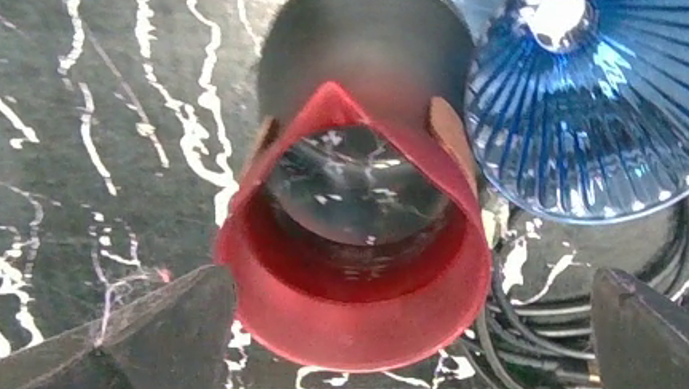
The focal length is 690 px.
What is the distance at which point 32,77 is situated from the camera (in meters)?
0.304

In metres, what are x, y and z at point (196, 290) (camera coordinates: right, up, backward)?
(-0.027, -0.018, -0.134)

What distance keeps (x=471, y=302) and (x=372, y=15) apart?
0.367 ft

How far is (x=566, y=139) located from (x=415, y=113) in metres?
0.096

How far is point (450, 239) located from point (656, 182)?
3.15 inches

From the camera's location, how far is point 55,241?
1.146ft

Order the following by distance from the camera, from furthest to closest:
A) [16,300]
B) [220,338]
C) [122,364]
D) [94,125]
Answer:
[16,300], [94,125], [220,338], [122,364]

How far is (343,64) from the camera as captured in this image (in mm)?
218

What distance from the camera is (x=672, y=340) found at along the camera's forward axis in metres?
0.093

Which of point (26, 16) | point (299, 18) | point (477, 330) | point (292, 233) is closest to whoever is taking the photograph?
point (292, 233)

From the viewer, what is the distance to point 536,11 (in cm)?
27.1

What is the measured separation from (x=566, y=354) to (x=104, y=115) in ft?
0.828

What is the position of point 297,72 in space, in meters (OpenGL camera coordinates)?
(-0.014, 0.040, -0.230)

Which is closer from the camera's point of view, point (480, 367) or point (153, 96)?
point (153, 96)

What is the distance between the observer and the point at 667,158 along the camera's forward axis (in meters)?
0.233

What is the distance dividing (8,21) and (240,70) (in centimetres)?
9.0

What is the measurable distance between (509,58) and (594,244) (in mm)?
113

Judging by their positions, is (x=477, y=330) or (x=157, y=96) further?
(x=477, y=330)

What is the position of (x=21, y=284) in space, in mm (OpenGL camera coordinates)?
(-157, -44, -364)

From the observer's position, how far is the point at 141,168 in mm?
324

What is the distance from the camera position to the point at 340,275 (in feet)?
0.717

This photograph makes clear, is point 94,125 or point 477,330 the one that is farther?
point 477,330

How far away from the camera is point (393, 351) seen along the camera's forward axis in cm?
20.5
